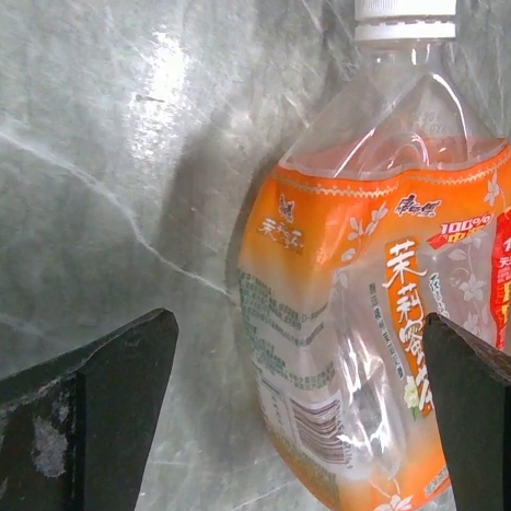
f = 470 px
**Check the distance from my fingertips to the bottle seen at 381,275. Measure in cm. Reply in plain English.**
About 3.7 cm.

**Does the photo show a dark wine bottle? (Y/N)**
N.

